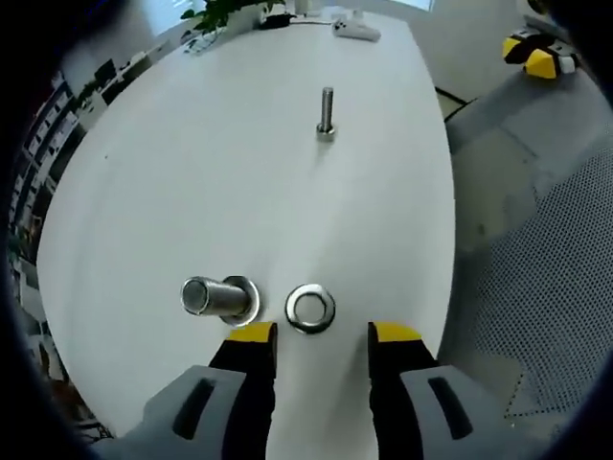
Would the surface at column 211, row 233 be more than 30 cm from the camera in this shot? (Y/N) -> N
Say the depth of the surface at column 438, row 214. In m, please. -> 0.17 m
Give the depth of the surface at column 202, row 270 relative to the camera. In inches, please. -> 6 in
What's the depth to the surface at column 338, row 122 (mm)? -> 215 mm
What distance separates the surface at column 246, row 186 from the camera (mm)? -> 183 mm
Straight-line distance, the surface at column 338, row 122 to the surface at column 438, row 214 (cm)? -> 15 cm
